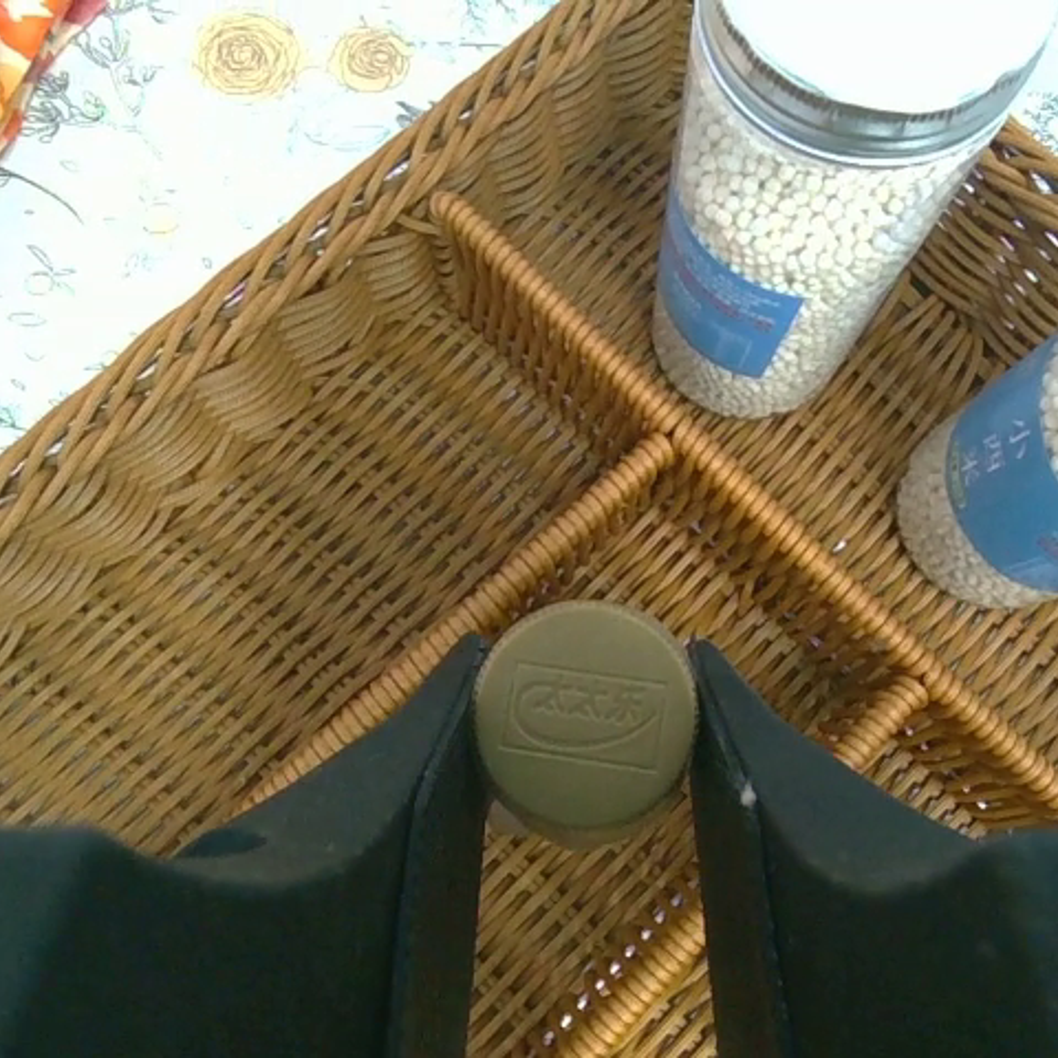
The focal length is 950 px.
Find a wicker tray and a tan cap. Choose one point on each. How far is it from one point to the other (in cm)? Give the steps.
Wicker tray: pixel (386, 452), depth ≈ 28.1 cm
Tan cap: pixel (587, 682), depth ≈ 11.5 cm
Difference across the image ≈ 7.6 cm
Depth difference = 28.1 - 11.5 = 16.6 cm
Straight-line distance = √(difference across the image² + depth difference²) = √(7.6² + 16.6²) = 18.3 cm
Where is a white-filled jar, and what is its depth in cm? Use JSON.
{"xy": [847, 98], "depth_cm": 14.6}
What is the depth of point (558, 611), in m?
0.116
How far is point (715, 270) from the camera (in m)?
0.208
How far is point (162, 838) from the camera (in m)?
0.252
